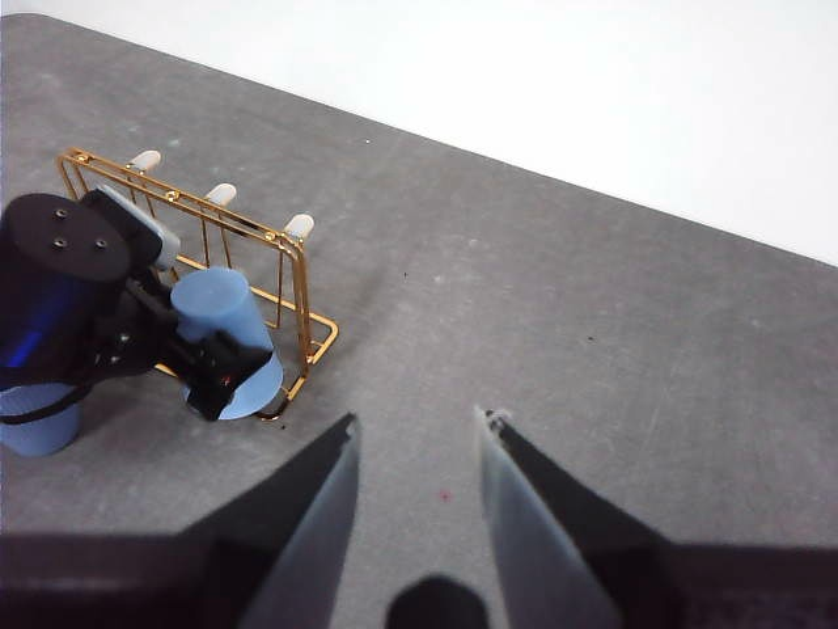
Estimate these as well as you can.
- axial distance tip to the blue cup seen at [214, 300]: 28.6 cm.
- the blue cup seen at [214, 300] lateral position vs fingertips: 15.4 cm to the left.
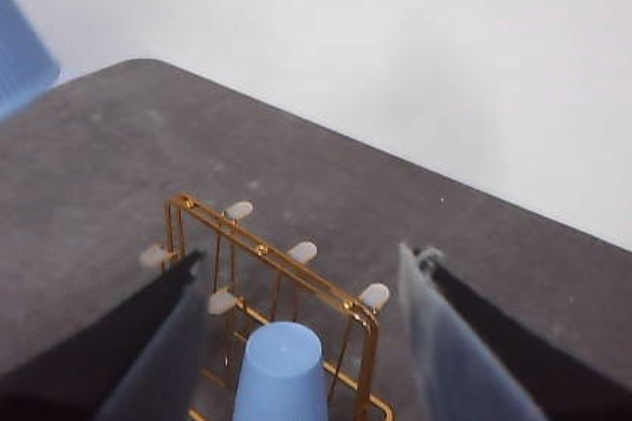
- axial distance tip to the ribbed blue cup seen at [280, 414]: 25.7 cm.
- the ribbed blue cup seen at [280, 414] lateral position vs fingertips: 2.5 cm to the left.
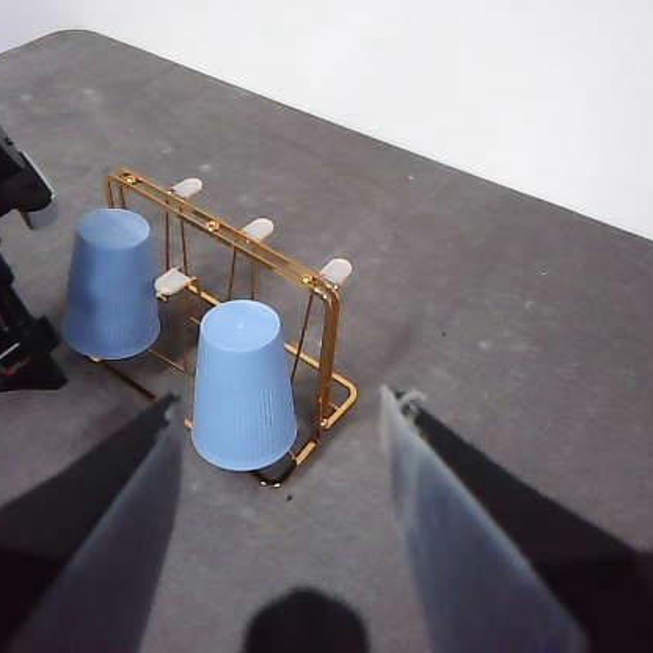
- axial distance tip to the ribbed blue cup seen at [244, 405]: 30.6 cm.
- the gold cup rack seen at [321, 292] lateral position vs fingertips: 1.8 cm to the right.
